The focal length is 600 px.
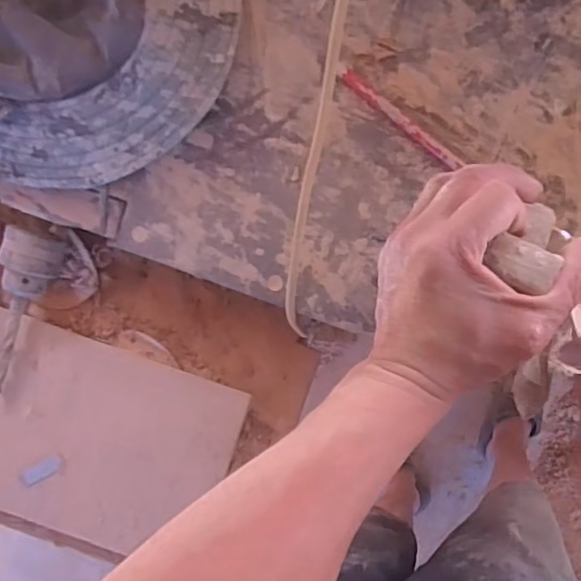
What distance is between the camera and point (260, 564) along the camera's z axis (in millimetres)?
246

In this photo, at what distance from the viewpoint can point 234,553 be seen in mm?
246

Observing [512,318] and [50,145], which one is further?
[50,145]

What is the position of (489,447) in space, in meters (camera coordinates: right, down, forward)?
(0.416, 0.327, 1.171)

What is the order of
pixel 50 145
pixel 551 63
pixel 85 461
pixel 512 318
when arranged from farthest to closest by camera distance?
pixel 85 461
pixel 50 145
pixel 551 63
pixel 512 318

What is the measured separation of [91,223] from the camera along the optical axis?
0.601 metres

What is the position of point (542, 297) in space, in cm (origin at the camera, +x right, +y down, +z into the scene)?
(12.8, 0.4, 28.8)

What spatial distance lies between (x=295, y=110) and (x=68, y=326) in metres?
0.322

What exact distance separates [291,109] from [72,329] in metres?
0.319

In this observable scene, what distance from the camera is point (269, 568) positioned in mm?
247

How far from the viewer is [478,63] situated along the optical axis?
1.670 ft

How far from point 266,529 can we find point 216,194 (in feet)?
1.178

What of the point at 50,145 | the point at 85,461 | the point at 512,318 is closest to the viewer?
the point at 512,318

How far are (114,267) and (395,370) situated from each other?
0.428 meters

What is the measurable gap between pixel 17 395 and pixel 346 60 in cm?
47.0

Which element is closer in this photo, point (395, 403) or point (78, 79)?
point (395, 403)

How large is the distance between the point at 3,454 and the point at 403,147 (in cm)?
51.8

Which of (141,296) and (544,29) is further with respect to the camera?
(141,296)

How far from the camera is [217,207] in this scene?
0.557 meters

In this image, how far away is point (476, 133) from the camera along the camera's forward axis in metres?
0.509

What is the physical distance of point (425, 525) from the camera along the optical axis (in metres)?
1.188

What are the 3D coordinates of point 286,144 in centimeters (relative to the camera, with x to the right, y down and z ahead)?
(0.0, -12.4, 54.3)

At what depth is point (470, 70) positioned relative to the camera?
1.675 ft
